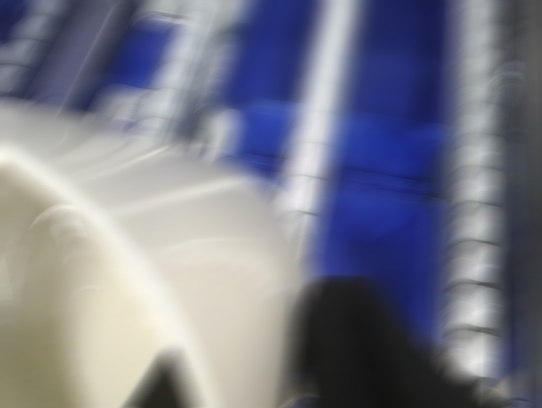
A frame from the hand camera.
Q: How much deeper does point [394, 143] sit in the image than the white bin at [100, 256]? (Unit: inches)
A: By about 25.5 inches.
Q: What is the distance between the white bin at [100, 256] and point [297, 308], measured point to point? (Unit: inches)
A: Roughly 3.0 inches.
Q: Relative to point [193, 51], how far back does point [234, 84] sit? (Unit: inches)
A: Point [234, 84] sits 11.3 inches further back.
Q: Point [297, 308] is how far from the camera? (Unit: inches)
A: Depth: 4.4 inches.
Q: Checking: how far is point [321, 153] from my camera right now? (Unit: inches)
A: Roughly 19.5 inches from the viewpoint.
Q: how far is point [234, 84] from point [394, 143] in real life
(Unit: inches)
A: Around 10.3 inches, point to point.
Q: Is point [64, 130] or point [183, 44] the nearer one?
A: Should be point [64, 130].
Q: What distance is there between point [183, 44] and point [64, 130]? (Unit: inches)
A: approx 18.2 inches
